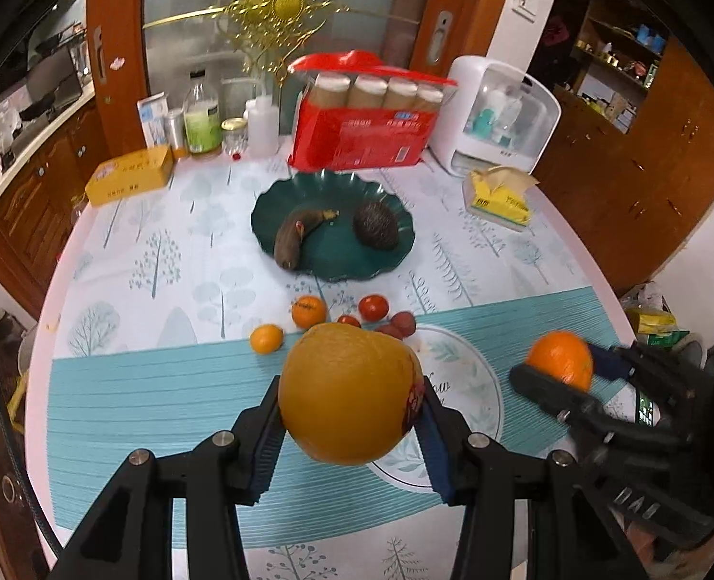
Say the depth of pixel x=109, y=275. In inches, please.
12.5
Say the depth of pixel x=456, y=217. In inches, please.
20.4
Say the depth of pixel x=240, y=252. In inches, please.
15.0
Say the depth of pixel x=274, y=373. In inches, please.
11.7
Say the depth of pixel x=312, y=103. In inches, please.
15.4
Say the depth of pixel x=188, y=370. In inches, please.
10.9
